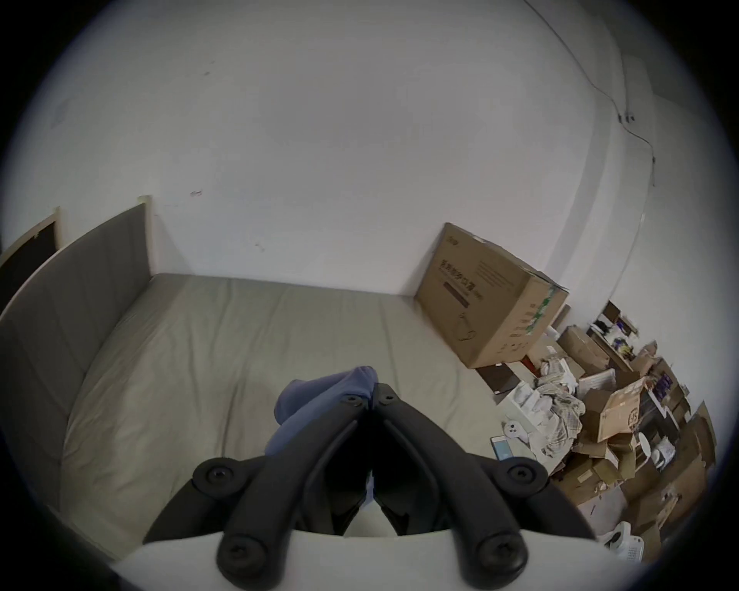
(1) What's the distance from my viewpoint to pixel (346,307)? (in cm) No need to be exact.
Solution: 101 cm
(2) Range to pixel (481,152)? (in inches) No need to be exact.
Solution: 36 in
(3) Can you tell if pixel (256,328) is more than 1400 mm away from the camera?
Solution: nope
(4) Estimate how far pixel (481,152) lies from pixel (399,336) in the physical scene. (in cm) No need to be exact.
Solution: 107 cm
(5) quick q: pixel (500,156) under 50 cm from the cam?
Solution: nope
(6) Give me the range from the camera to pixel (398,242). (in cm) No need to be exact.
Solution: 111 cm
